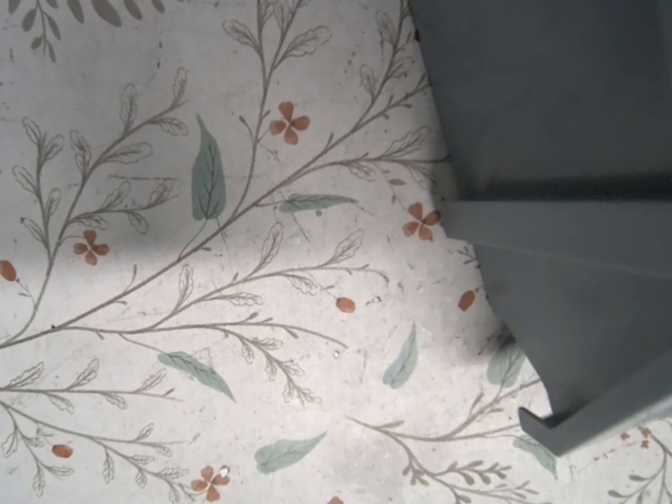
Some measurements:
> How much distance separates the camera from the spot at pixel x=329, y=173? A rough figure will do. Don't use digits.
nineteen centimetres
> Assess if the spot at pixel x=593, y=490 is at a larger distance from the camera than the floral mat located at x=98, y=313. (yes/no)
yes
> So how far away from us is the spot at pixel x=282, y=359 in this picture? A rough figure will do. Don't use digits.
nineteen centimetres
> Calculate the distance from the spot at pixel x=329, y=173 to the floral mat located at x=98, y=313. A rough figure will do. Don't use digits.
ten centimetres
> Let me know the depth of the spot at pixel x=536, y=449. A rough figure will do. Don't use digits.
twenty-two centimetres
> How far into the scene is the spot at pixel x=349, y=444, counting from the camera? A rough figure will do. Don't use digits.
twenty centimetres
> Distance between the spot at pixel x=282, y=359 and the spot at pixel x=115, y=393 please
A rough figure will do. Don't use digits.
seven centimetres
